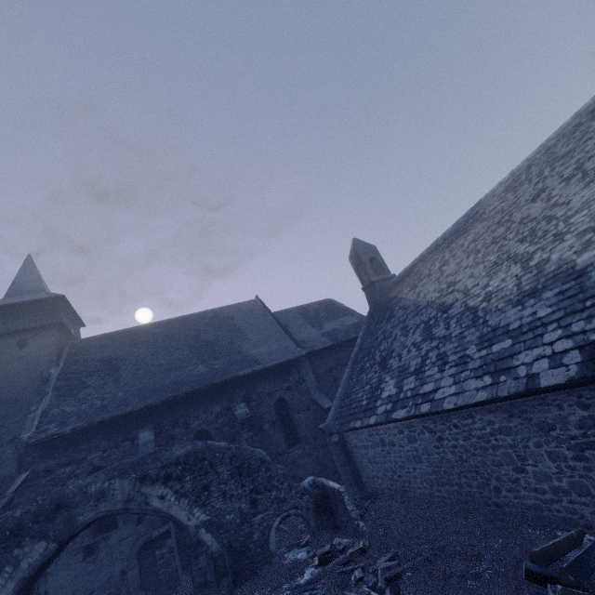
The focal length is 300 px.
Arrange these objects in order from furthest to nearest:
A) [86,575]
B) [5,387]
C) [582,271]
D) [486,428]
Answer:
[5,387]
[86,575]
[486,428]
[582,271]

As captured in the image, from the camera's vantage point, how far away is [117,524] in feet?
40.6

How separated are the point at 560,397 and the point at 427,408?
342 cm

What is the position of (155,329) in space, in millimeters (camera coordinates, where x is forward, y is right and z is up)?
(19766, -9420, -2131)

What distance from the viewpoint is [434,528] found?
7465 mm

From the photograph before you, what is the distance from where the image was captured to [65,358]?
674 inches

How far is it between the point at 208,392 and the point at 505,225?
14.7 m

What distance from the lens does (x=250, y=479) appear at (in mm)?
10219

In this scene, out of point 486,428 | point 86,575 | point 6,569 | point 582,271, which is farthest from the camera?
point 86,575

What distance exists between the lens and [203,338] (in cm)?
1897

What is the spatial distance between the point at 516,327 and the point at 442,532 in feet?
17.3

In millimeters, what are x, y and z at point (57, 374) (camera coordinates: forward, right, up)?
(15969, -12900, -4117)

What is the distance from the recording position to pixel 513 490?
6.85 metres

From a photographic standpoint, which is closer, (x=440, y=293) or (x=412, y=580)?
(x=412, y=580)

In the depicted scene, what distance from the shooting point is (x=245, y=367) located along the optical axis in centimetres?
1658

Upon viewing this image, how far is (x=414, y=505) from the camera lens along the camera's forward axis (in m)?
9.97

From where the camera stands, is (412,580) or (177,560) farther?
(177,560)

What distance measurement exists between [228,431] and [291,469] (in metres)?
3.68

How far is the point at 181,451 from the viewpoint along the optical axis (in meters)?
10.2

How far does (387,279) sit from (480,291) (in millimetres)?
9563

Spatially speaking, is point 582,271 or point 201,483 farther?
point 201,483

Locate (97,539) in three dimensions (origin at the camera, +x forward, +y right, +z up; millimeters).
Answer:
(11766, -7923, -9578)

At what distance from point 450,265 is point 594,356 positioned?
7.19 meters
